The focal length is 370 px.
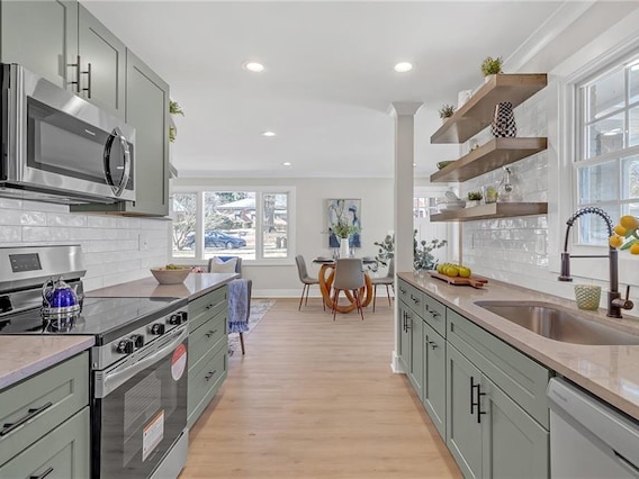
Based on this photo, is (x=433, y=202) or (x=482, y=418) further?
(x=433, y=202)

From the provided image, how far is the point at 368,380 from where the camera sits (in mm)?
3129

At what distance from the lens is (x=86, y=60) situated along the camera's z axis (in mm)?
1778

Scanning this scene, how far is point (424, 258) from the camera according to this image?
19.6ft

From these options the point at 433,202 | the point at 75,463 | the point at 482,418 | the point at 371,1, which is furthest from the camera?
the point at 433,202

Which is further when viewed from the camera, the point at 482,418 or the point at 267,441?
the point at 267,441

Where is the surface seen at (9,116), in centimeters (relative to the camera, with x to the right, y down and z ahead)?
(-108, -43, 129)

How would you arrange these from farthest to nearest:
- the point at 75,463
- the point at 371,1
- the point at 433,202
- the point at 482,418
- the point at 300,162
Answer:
the point at 433,202 → the point at 300,162 → the point at 371,1 → the point at 482,418 → the point at 75,463

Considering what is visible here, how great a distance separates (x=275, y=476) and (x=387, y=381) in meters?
1.43

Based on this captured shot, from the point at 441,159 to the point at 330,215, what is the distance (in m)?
2.42

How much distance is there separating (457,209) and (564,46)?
1243mm

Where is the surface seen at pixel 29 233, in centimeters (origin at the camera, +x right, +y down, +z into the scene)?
(-137, -3, 176)

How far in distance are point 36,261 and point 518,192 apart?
2.71 meters

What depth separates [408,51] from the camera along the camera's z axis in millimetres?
2397

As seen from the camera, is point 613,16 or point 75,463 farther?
point 613,16

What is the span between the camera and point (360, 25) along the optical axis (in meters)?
2.11

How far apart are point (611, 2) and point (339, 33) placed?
1325 millimetres

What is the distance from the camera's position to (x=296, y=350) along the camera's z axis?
398 cm

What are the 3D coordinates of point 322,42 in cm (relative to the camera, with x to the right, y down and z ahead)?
(2, -122, 229)

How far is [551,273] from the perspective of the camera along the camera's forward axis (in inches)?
84.2

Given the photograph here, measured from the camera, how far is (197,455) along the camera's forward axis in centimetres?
207

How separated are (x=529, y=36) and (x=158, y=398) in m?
2.84

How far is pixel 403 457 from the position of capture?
2054 mm
